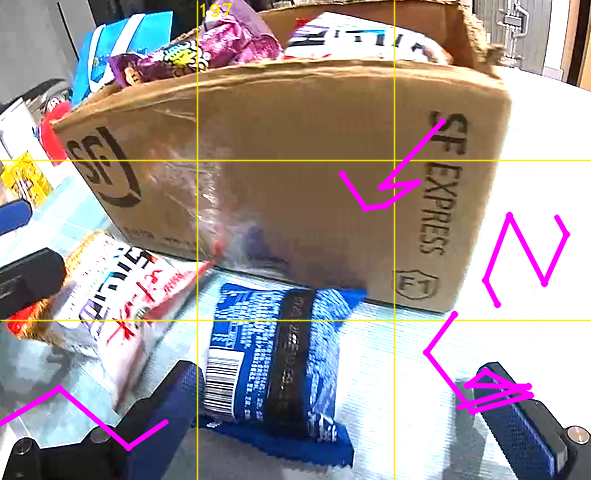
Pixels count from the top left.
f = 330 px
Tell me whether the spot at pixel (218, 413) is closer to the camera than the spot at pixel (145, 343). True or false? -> true
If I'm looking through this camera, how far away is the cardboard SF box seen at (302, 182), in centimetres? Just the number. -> 11
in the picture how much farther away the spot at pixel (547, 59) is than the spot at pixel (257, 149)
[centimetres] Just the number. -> 127
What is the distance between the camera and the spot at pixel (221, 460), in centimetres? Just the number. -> 12
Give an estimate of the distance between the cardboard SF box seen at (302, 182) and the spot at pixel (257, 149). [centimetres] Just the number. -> 2
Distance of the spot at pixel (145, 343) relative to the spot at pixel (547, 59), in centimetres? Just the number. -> 236
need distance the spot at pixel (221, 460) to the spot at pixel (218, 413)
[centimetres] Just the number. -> 3
